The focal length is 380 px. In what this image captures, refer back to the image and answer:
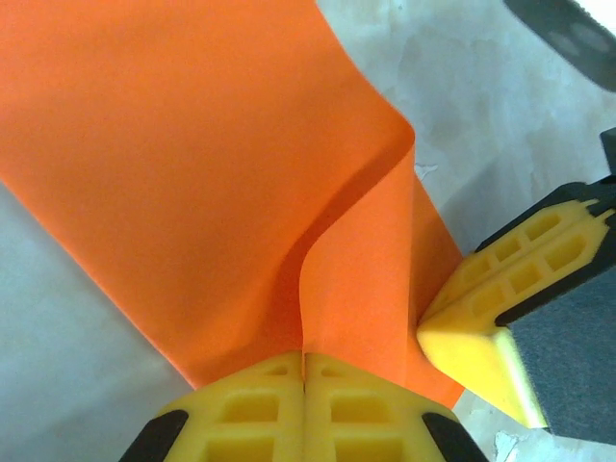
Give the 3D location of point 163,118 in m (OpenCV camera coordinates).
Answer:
(-0.033, -0.028, 0.091)

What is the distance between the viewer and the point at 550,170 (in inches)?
7.16

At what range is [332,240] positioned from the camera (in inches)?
4.19

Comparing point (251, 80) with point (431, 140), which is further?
point (431, 140)

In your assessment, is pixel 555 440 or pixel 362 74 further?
pixel 555 440

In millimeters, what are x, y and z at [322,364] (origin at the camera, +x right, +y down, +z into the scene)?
(5, 29, 84)

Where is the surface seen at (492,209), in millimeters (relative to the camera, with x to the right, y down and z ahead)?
(79, -10, 156)

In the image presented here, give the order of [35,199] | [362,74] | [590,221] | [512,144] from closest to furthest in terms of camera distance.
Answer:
[35,199] → [590,221] → [362,74] → [512,144]

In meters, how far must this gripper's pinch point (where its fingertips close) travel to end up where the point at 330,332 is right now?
0.013

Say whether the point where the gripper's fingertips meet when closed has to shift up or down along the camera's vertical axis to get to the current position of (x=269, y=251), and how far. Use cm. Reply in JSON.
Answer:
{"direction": "up", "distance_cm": 3.0}

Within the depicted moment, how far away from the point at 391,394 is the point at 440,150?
0.327 ft

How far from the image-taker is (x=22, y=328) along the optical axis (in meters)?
0.075

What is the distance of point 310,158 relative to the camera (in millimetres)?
111

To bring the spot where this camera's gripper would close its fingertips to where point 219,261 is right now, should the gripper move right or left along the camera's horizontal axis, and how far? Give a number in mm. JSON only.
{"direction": "left", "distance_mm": 21}

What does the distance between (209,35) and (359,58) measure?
50mm

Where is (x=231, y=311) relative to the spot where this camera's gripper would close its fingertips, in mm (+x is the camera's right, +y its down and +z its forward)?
(-19, -15, 3)

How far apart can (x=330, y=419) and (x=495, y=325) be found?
0.184ft

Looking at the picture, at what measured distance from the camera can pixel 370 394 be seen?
71mm

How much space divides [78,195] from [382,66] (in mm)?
102

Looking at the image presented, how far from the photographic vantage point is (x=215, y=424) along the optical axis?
61 mm

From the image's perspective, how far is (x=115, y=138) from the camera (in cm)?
8.5

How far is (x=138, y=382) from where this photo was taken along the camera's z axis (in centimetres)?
8.5

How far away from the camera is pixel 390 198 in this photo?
114 millimetres

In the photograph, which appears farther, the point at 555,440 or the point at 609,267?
the point at 555,440

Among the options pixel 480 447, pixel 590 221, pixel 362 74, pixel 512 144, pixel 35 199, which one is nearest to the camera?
pixel 35 199

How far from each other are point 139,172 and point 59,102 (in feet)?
0.069

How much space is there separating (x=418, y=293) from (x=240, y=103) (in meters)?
0.084
